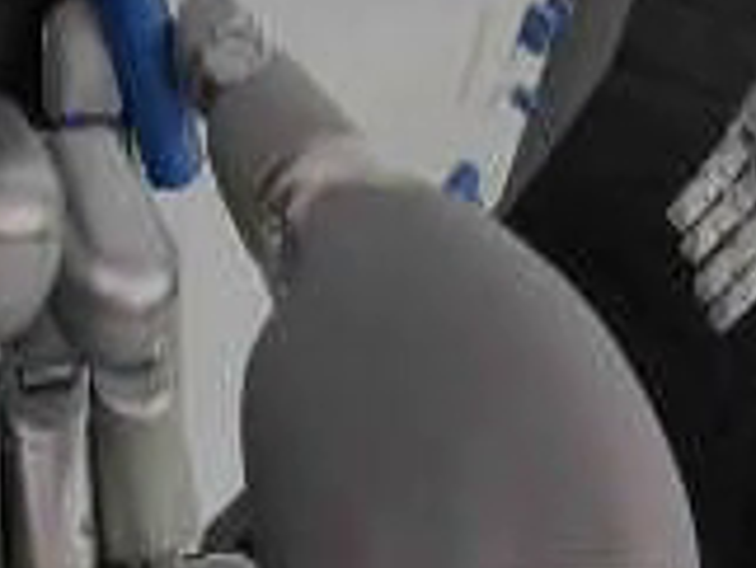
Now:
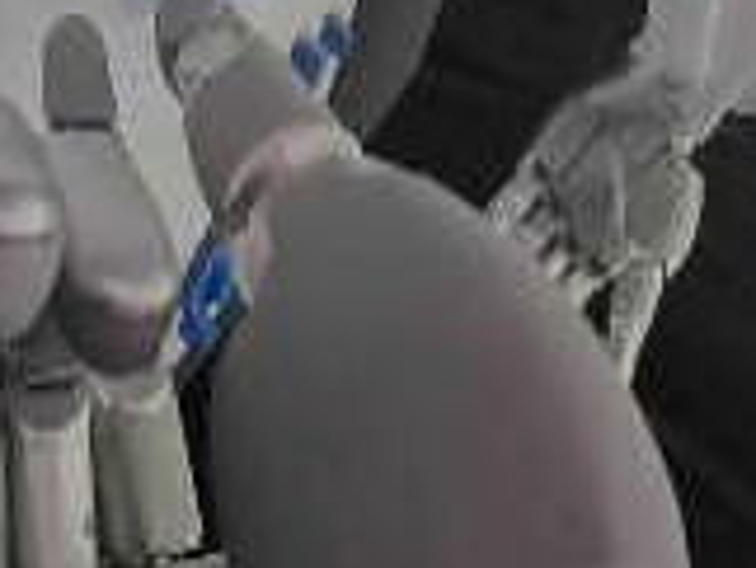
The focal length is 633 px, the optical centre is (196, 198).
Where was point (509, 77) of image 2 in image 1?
[696, 81]
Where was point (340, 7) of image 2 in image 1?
out of view
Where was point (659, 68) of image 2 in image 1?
out of view
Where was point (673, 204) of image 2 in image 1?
out of view
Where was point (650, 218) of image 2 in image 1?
out of view
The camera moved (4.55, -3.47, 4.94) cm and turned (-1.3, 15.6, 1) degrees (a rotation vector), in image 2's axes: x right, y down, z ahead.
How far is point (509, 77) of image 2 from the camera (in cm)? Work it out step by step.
Same point in image 1: (696, 81)
Lens distortion: too large to triangulate
Depth by eye ≈ 161.4 cm
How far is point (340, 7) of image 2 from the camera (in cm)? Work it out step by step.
Same point in image 1: out of view, so can't triangulate
Depth by eye ≈ 37.9 cm
